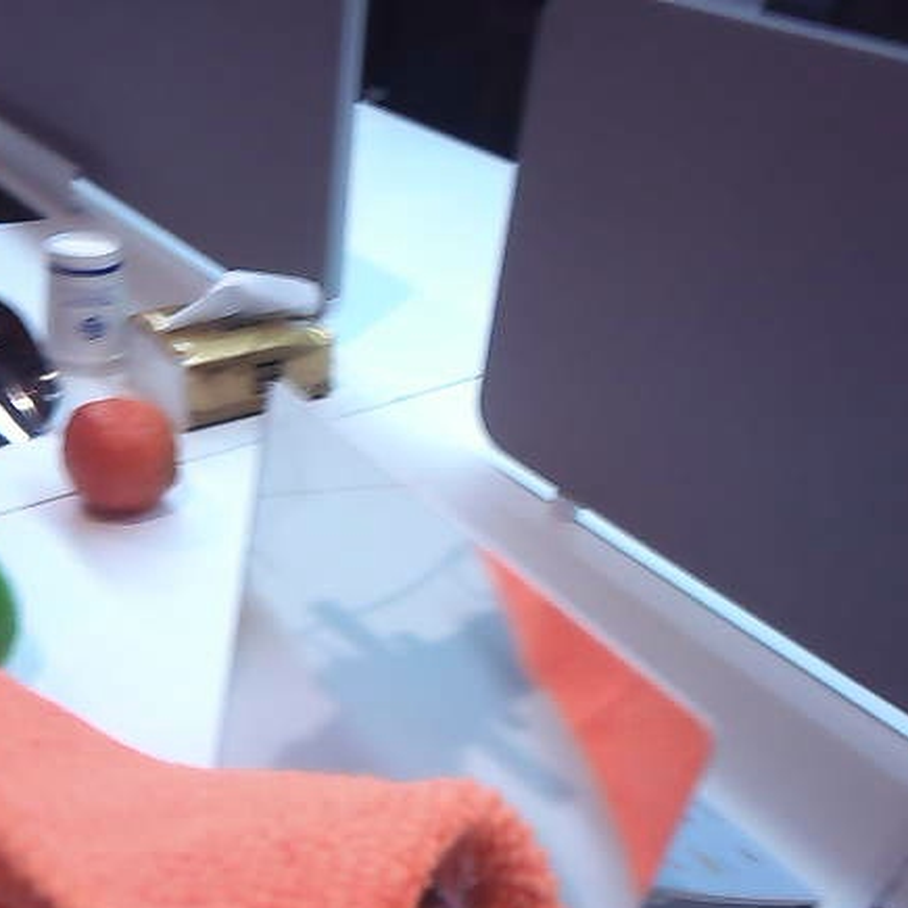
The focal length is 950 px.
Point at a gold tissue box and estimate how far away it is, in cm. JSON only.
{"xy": [207, 374], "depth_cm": 71.6}
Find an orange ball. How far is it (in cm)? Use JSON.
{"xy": [120, 437], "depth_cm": 59.0}
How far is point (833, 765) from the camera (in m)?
0.533
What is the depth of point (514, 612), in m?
0.244
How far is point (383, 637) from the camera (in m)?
0.286
